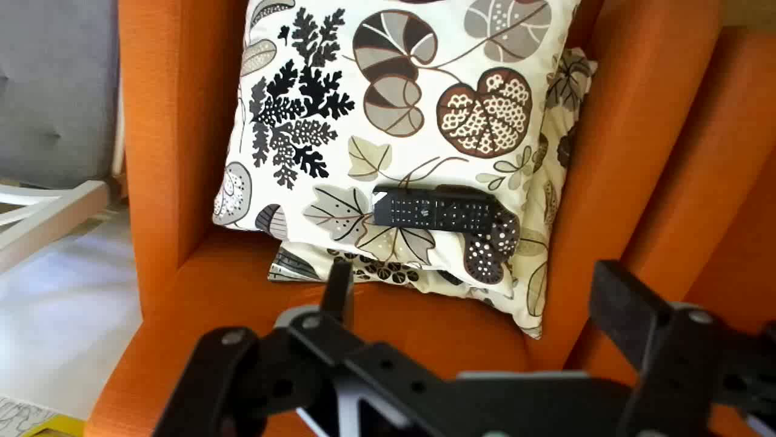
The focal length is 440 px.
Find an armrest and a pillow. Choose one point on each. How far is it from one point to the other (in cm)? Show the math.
Armrest: pixel (151, 152), depth ≈ 61.2 cm
Pillow: pixel (393, 137), depth ≈ 55.1 cm
Offset in the image plane ≈ 33.2 cm
Depth offset = 61.2 - 55.1 = 6.1 cm
Distance = √(offset in the image plane² + depth offset²) = √(33.2² + 6.1²) = 33.8 cm
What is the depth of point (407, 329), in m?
0.652
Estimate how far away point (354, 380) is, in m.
0.090
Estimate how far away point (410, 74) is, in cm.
52.4
